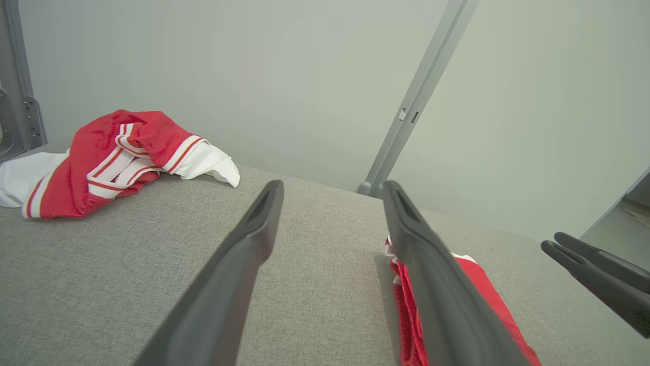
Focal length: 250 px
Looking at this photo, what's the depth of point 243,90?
0.61 meters.

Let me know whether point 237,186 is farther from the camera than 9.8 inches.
Yep.

